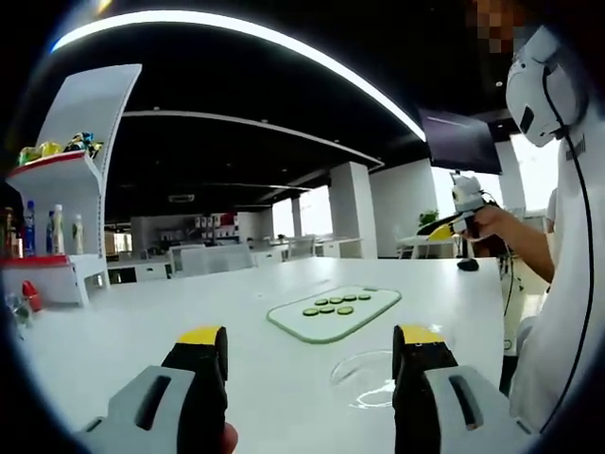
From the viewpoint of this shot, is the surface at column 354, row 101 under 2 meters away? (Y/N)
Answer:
N
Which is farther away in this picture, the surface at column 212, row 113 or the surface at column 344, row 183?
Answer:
The surface at column 344, row 183
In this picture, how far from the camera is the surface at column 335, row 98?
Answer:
Approximately 2.49 meters
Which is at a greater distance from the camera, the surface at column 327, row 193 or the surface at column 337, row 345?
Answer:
The surface at column 327, row 193
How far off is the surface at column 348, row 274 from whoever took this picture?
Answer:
Approximately 0.76 meters
